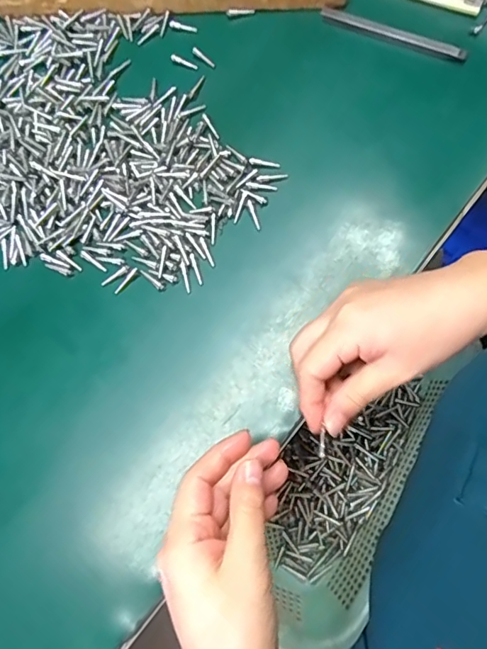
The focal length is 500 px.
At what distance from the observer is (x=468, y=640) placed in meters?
0.189

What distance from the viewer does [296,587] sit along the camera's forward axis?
446 mm

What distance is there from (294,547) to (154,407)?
206 mm

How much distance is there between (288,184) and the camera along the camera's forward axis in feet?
1.257

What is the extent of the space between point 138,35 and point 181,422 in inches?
12.91

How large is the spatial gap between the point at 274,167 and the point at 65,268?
0.589ft

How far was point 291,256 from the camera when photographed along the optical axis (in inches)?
14.63

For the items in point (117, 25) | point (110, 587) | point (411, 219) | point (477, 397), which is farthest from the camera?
point (117, 25)

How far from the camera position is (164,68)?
41.1 cm

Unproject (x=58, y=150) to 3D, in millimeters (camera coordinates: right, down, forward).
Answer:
(-148, -140, 394)

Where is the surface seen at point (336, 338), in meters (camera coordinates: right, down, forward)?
(0.053, 0.008, 0.283)

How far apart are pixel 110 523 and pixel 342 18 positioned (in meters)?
0.430

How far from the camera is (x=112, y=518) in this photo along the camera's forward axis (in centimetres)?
34.5

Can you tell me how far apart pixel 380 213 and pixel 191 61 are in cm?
20.5

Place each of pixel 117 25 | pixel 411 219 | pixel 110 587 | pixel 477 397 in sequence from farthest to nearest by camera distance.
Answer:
1. pixel 117 25
2. pixel 411 219
3. pixel 110 587
4. pixel 477 397

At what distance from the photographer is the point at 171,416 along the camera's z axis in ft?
1.161

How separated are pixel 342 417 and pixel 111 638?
0.671 ft

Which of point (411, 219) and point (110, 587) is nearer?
point (110, 587)

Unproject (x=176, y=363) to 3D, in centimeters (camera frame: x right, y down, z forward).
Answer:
(-4.8, 2.8, 36.0)

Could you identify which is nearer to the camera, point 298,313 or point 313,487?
point 298,313

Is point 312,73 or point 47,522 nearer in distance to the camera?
point 47,522

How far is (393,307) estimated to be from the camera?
280 mm

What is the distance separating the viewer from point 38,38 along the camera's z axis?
0.422 meters
